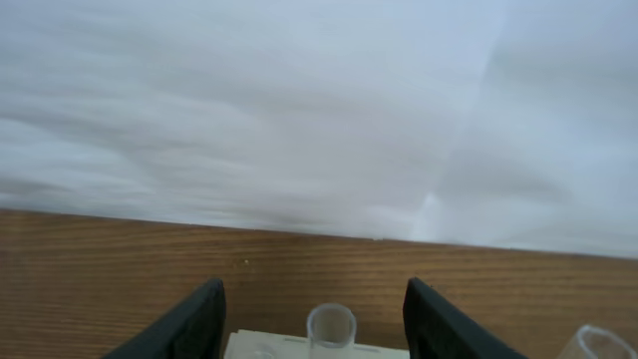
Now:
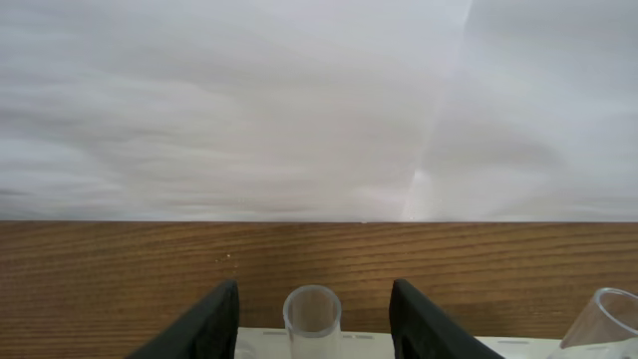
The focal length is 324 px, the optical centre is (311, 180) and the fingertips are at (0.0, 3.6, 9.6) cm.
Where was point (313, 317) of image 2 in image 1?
[332, 330]
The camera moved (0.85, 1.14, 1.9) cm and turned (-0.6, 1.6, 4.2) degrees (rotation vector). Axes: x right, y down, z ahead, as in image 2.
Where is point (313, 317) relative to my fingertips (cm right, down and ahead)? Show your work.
In image 1: (332, 330)
Lens distortion: small
With the camera's turn undone = (332, 330) rotated by (0.6, -1.6, -4.2) degrees = (334, 324)
Parallax in x = 334 − 313 = 21 px
Pixels from centre = 334 − 311 = 23 px
Depth = (focal length × move right − pixels from centre × move ahead) / parallax = (324 × 0.85 − 23 × 1.9) / 21 = (275.4 − 43.7) / 21 = 231.7 / 21 = 11.0 cm
Right of the camera = (x − centre x) × depth / focal length = (313 − 311) × 11.0 / 324 = 0.1 cm
Down from the camera = (y − centre y) × depth / focal length = (317 − 180) × 11.0 / 324 = 4.7 cm
Offset = (right, down, depth) − fingertips = (0.1, 4.7, 11.0) − (0.0, 3.6, 9.6) = (0.1, 1.1, 1.4) cm
Between the fingers? maybe
